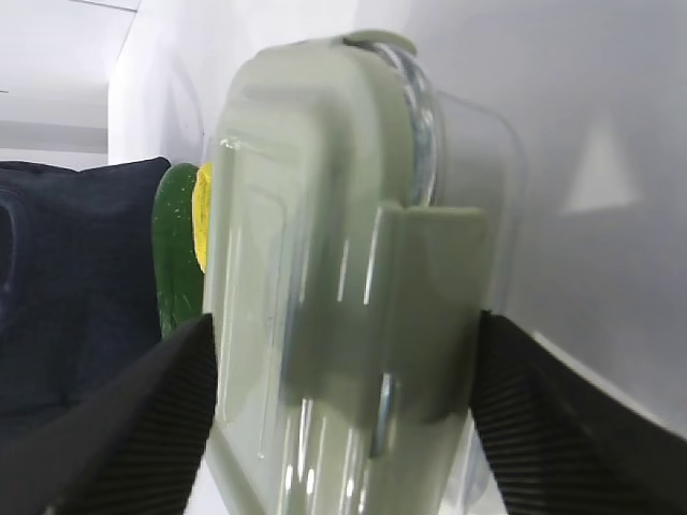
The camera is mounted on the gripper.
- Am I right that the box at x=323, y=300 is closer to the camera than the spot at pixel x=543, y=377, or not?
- No.
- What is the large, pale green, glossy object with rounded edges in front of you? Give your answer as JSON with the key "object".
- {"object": "plastic container"}
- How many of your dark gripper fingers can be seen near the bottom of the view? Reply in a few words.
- Two fingers
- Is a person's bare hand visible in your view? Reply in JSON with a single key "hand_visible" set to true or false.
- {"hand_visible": false}
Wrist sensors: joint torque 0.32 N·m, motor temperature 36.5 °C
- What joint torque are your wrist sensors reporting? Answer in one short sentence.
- The joint torque is 0.32 N·m.
